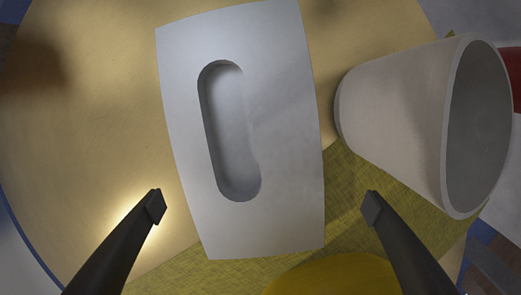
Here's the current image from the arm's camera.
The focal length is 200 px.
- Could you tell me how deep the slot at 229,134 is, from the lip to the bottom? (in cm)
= 1.8
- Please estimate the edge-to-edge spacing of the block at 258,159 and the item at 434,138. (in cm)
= 1.8
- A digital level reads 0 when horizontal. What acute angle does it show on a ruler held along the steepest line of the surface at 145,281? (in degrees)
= 0
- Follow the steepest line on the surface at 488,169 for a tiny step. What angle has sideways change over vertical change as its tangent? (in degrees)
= 0
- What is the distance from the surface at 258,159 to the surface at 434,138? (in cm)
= 9.0
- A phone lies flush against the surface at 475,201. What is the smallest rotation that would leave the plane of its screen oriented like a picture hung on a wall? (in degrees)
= 0
